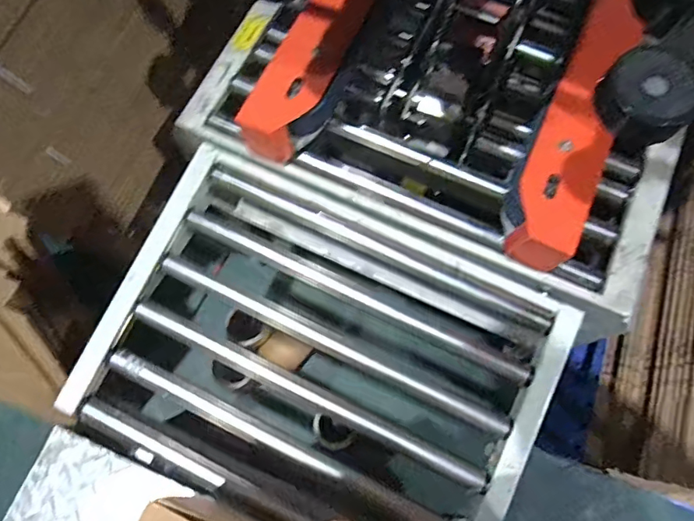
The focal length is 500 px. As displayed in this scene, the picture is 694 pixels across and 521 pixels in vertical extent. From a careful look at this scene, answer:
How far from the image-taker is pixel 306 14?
0.71 m

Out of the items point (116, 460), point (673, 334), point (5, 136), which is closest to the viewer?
point (5, 136)

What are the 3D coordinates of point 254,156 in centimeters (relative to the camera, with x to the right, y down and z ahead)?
(-13.9, -15.5, 74.0)

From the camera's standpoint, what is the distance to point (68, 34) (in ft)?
2.26

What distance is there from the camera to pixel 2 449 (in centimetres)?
130.0

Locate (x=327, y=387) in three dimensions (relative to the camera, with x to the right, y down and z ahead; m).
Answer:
(-0.028, 0.173, 0.689)

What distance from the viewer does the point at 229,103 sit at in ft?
2.66

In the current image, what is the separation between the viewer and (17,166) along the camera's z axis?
68.7 centimetres

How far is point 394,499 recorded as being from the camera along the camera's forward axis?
65.5 cm

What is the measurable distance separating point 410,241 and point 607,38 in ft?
1.11

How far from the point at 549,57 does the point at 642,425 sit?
63.1 cm

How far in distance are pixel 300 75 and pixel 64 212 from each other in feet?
1.47

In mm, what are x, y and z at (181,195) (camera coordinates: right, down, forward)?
(-242, -95, 727)

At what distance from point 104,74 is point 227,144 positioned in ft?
0.77

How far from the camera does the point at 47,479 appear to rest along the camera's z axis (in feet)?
2.31

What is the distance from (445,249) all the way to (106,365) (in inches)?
19.37

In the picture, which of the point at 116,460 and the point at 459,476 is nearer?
the point at 459,476

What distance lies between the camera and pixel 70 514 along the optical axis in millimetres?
693

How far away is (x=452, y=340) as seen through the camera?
27.04 inches

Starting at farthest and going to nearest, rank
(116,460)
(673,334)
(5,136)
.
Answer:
1. (673,334)
2. (116,460)
3. (5,136)

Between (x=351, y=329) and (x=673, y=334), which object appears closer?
(x=351, y=329)

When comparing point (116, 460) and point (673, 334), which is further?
point (673, 334)

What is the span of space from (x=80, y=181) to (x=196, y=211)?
22.8cm
